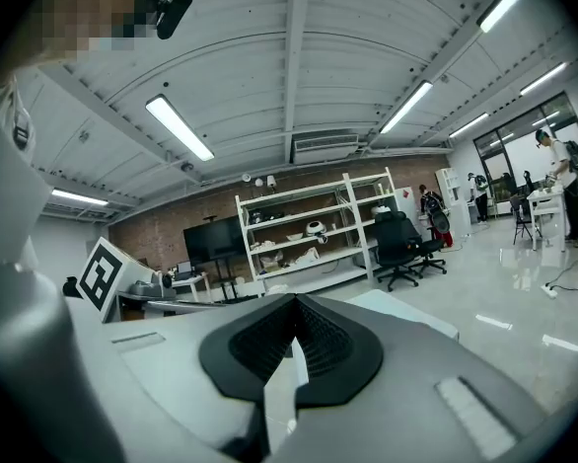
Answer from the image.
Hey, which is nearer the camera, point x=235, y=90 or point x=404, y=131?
The nearer one is point x=235, y=90.
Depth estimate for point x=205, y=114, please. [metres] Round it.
Roughly 1.5 metres from the viewpoint.
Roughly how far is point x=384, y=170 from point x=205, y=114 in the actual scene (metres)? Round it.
I get 3.9 metres.
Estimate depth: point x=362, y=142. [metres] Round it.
I'd say 2.7 metres.
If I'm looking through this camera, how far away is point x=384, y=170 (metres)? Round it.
The camera is 3.2 metres from point x=384, y=170.
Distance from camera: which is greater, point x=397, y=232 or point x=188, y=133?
Point x=397, y=232 is the more distant one.
